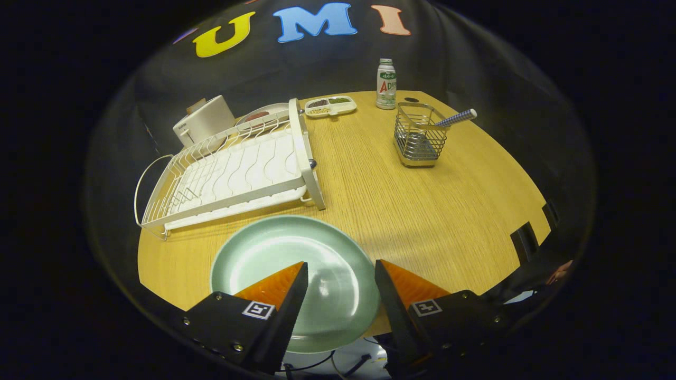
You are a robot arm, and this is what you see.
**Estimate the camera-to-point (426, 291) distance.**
around 8.5 cm

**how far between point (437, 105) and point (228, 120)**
around 74.4 cm

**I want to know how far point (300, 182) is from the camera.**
around 21.0 cm

